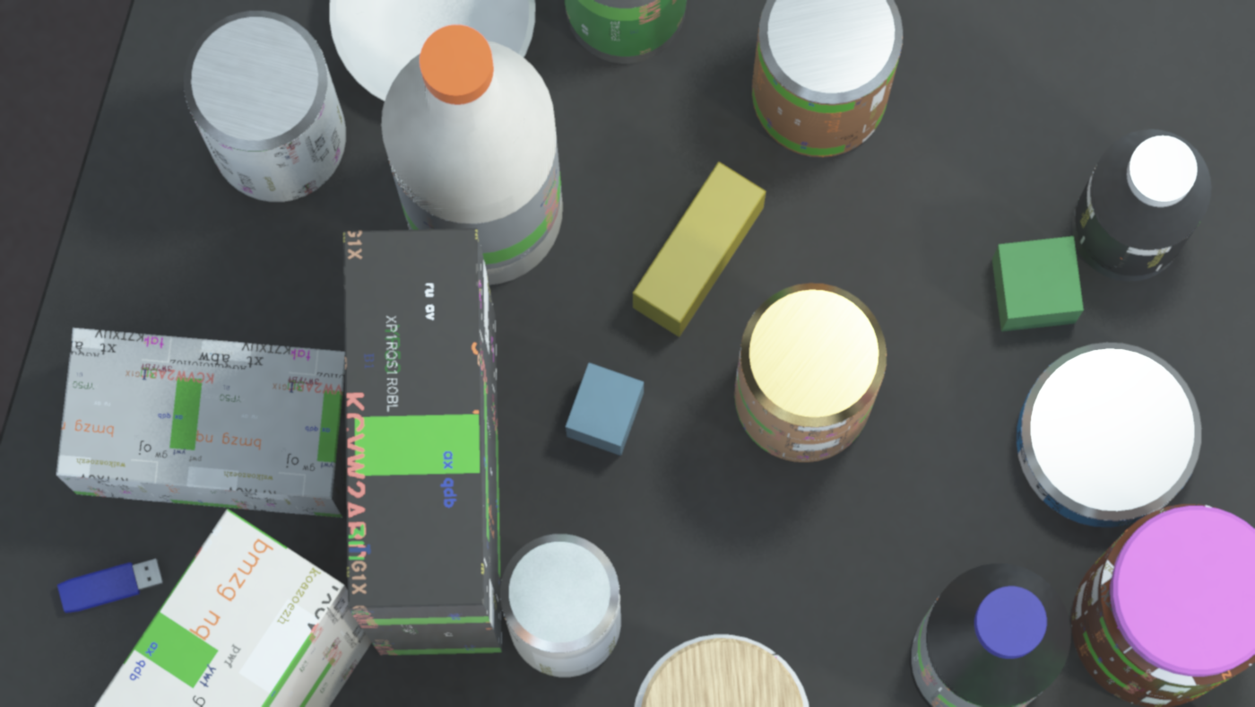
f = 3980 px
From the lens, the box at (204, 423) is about 1.85 m away.
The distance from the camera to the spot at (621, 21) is 1.86 m.
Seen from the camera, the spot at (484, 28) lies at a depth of 1.94 m.
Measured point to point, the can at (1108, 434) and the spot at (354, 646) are 0.37 m apart.
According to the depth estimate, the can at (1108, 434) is 1.88 m from the camera.
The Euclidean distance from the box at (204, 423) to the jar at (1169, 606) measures 0.45 m.
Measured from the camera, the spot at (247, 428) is 1.85 m away.
